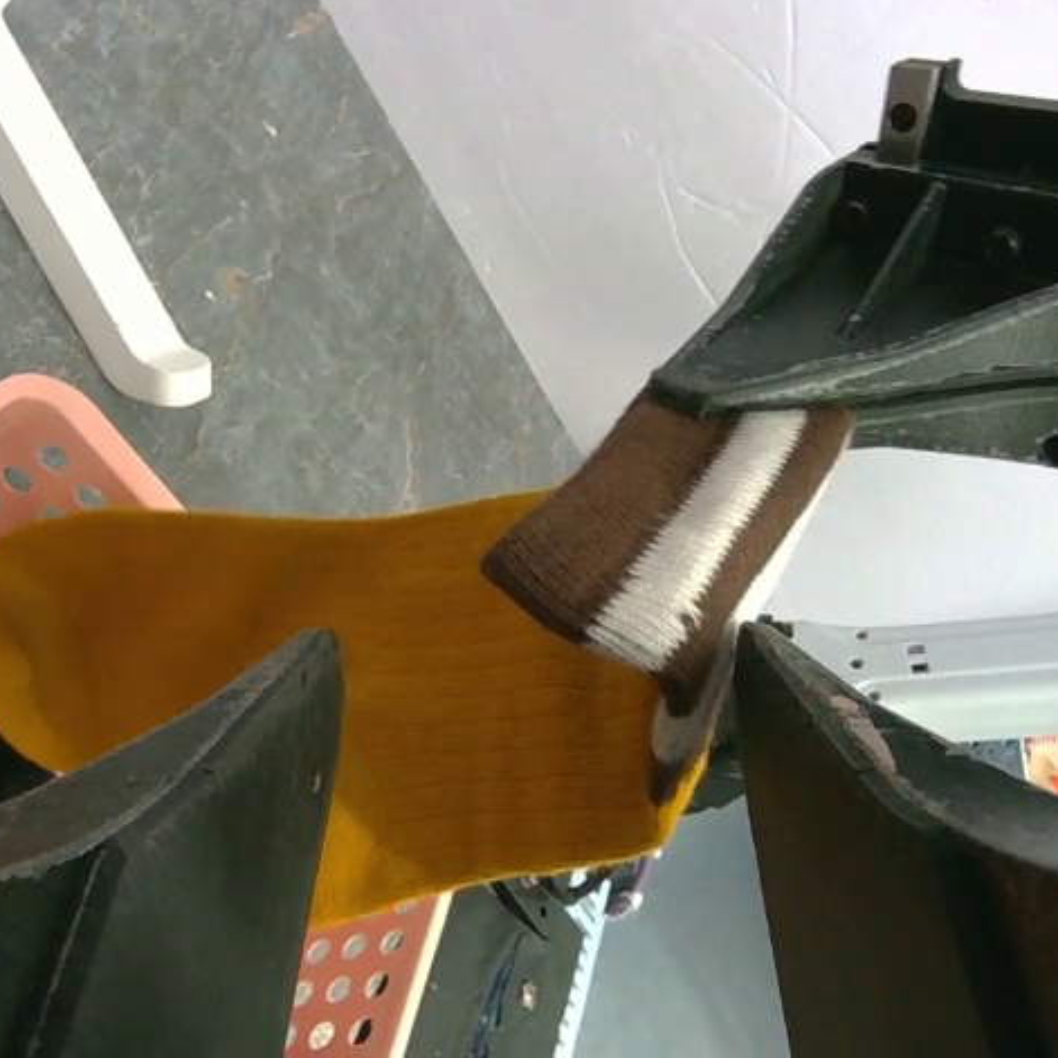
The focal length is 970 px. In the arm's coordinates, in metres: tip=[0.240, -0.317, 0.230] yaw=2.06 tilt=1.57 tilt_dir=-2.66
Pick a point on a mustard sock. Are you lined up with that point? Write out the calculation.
Mustard sock: pixel (488, 722)
Where the gripper would land if lowered vertically: (535, 643)
Error right in the image ≈ 0.012 m (measured parallel to the ground, though from here the point appears left of the landing spot)
Error up in the image ≈ -0.004 m
Image right, in the arm's axes = (cos(yaw), sin(yaw)) = (cos(2.06), sin(2.06)) = (-0.470, 0.883)
Image up, in the arm's axes = (-sin(yaw), cos(yaw)) = (-0.883, -0.470)
Move = error right × image right + error up × image up = 0.012 × (-0.470, 0.883) + (-0.004) × (-0.883, -0.470) = (-0.002, 0.012) m
New position = tip + move = (0.240, -0.317) + (-0.002, 0.012) = (0.238, -0.305) m
Distance to move = √((-0.002)² + 0.012²) = 0.012 m
Lined up (within 0.02 m)? 0.012 < 0.02, so yes
